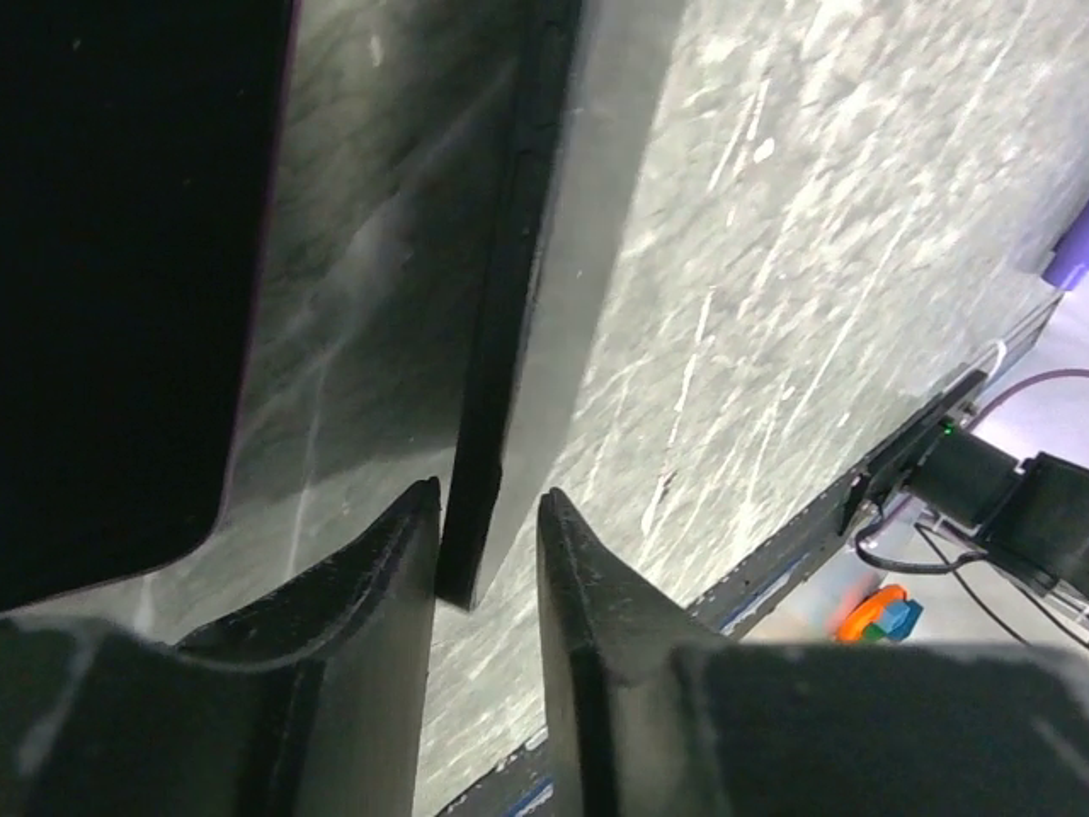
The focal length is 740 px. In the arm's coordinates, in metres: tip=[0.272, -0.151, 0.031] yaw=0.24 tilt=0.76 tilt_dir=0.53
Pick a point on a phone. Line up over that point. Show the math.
Phone: pixel (502, 290)
Going straight down, the gripper lands at: (419, 439)
Error right in the image ≈ 0.013 m
Error up in the image ≈ 0.039 m
Image right, in the arm's axes = (cos(yaw), sin(yaw)) = (cos(0.24), sin(0.24)) = (0.971, 0.238)
Image up, in the arm's axes = (-sin(yaw), cos(yaw)) = (-0.238, 0.971)
Move = error right * image right + error up * image up = 0.013 * (0.971, 0.238) + 0.039 * (-0.238, 0.971) = (0.003, 0.041) m
New position = tip + move = (0.272, -0.151) + (0.003, 0.041) = (0.275, -0.110) m
Length of the move = sqrt(0.003^2 + 0.041^2) = 0.041 m
Lined up before moving (within 0.02 m)? 0.041 >= 0.02, so no
